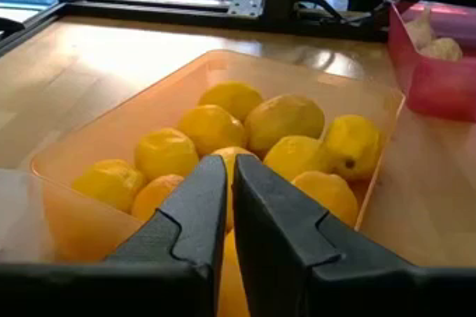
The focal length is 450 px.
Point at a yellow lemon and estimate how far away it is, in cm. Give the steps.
Location: (109, 182)
Edges: (87, 169), (136, 193)
Size in the image = √((136 − 87)² + (193 − 169)²) = 55 px
Real size ≈ 3.5 cm
Depth = focal length × real size ÷ size in the image = 450 × 3.5 ÷ 55 = 28.6 cm
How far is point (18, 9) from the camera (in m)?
3.560
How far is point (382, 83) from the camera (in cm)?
55.7
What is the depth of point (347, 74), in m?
0.577
